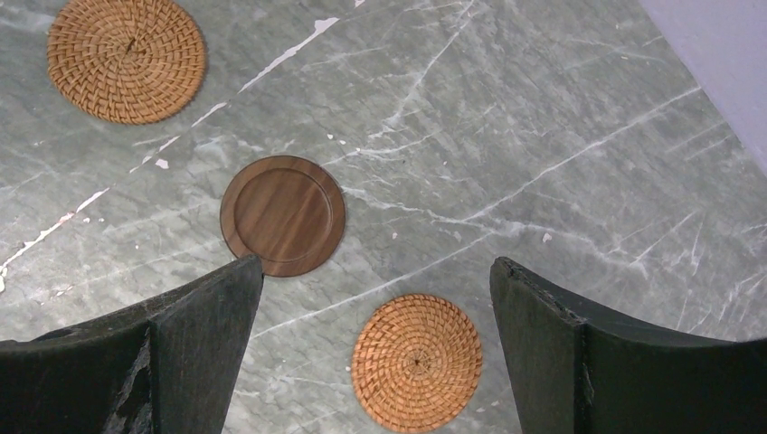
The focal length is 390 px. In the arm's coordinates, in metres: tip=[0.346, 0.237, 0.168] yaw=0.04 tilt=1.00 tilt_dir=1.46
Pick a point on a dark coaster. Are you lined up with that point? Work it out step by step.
Dark coaster: at (283, 210)
Where the gripper would land if lowered straight down: (335, 262)
Offset right in the image ≈ -0.040 m
Offset up in the image ≈ 0.038 m
Image right, in the arm's axes = (cos(yaw), sin(yaw)) = (cos(0.04), sin(0.04)) = (0.999, 0.040)
Image up, in the arm's axes = (-sin(yaw), cos(yaw)) = (-0.040, 0.999)
Move = offset right · image right + offset up · image up = -0.040 · (0.999, 0.040) + 0.038 · (-0.040, 0.999) = (-0.041, 0.036) m
Target = tip + move = (0.346, 0.237) + (-0.041, 0.036) = (0.305, 0.273) m
Length of the move = √((-0.041)² + 0.036²) = 0.055 m
Lined up (within 0.02 m)? 0.055 ≥ 0.02, so no
